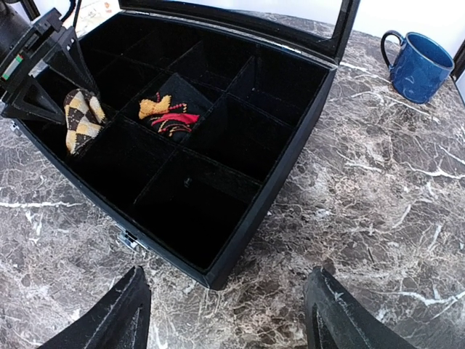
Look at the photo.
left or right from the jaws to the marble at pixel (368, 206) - right
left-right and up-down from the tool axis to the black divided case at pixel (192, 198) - left 3.4 centimeters, then down 4.1 centimeters
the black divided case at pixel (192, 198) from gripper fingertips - 15.9 centimeters
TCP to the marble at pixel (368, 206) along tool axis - 13.7 centimeters
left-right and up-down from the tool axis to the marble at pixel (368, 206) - right 15.4 centimeters, then down 4.8 centimeters
